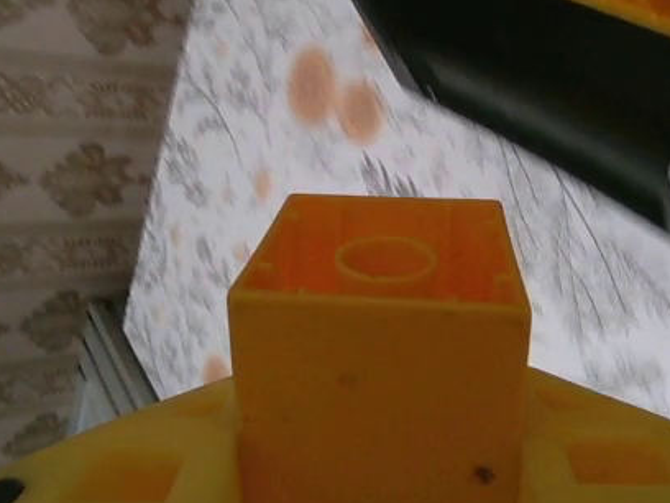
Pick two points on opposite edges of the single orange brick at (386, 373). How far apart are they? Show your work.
Real size ≈ 3.0 cm
Endpoints: (235, 373), (524, 373)
Apparent size = 524 - 235 = 289 px
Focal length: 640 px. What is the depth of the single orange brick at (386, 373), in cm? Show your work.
Distance = focal length × real size / apparent size = 640 × 3.0 / 289 = 6.6 cm
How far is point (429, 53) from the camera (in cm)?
19.9
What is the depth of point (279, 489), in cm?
7.0
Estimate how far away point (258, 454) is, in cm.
6.9
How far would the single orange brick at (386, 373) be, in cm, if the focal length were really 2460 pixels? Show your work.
Distance = focal length × real size / apparent size = 2460 × 3.0 / 289 = 25.5 cm
